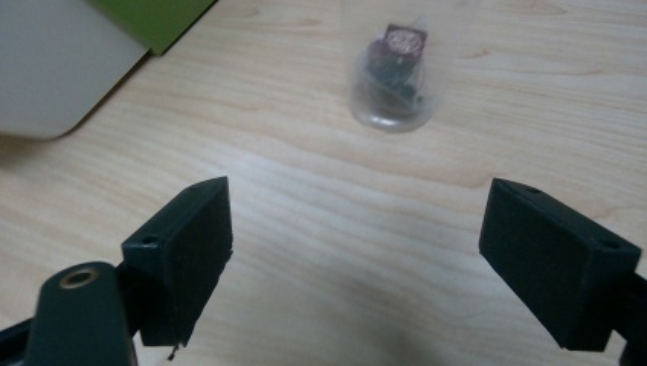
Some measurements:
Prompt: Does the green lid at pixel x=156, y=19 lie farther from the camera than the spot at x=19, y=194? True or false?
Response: true

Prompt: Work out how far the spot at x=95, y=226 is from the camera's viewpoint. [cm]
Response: 15.8 centimeters

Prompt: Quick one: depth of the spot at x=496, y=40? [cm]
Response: 21.9 centimeters

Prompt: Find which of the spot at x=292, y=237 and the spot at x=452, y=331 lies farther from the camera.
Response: the spot at x=292, y=237

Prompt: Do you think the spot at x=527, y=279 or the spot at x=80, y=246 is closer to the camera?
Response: the spot at x=527, y=279

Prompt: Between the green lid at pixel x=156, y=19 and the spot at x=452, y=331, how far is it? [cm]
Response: 24.4 centimeters

